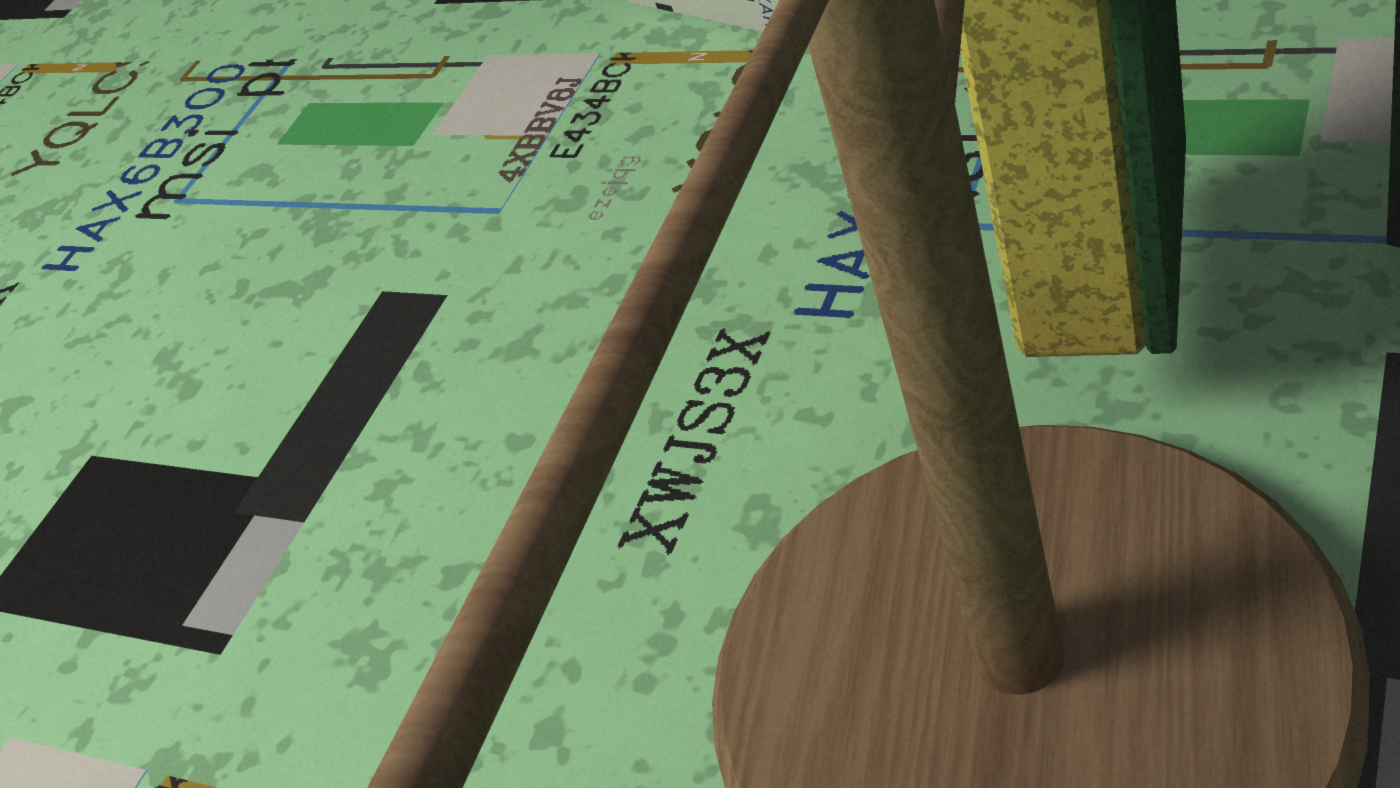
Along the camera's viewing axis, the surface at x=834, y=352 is 40.3 cm out.
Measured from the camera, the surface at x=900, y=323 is 23.6 cm away.
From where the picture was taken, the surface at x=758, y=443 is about 38.8 cm away.
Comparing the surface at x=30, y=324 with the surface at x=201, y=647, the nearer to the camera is the surface at x=201, y=647.
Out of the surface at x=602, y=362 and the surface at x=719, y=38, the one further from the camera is the surface at x=719, y=38.
